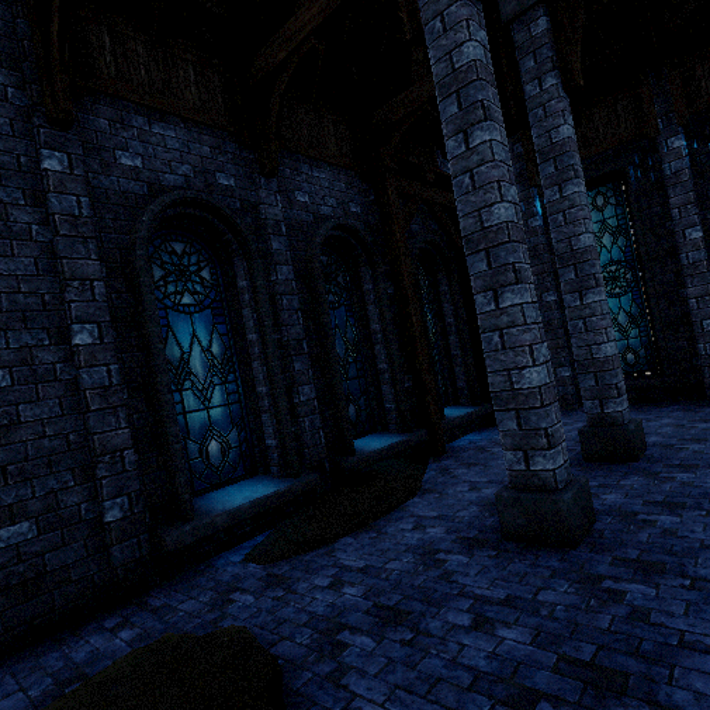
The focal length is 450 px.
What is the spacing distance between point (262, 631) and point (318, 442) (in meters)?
3.58

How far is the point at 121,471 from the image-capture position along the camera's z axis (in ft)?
15.8

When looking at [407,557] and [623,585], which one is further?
[407,557]

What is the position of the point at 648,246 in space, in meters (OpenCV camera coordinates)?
(6.57, -2.41, 10.68)

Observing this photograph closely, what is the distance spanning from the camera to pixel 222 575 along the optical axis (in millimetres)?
4924

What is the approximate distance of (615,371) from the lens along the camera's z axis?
6.80m

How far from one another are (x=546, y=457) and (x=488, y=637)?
186 cm

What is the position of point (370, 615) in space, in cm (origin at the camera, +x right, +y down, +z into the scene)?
(12, 216, 368)

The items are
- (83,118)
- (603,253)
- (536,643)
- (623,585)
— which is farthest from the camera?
(603,253)

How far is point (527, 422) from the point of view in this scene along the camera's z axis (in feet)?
14.8

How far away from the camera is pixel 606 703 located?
247 cm

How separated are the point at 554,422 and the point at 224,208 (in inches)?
194

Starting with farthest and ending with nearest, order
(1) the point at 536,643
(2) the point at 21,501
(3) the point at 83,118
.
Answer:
(3) the point at 83,118 → (2) the point at 21,501 → (1) the point at 536,643

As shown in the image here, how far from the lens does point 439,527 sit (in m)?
5.34

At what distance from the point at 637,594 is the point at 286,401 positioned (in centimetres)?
448

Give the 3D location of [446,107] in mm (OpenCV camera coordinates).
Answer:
(923, -2540, 4791)

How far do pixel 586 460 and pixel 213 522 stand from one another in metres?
5.50

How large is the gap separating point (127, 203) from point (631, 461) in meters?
7.66

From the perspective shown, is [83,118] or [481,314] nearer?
[481,314]

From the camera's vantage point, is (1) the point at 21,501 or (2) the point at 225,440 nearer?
(1) the point at 21,501

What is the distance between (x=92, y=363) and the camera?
4.76m

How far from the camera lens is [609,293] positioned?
1145 centimetres

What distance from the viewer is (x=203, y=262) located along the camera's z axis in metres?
6.59
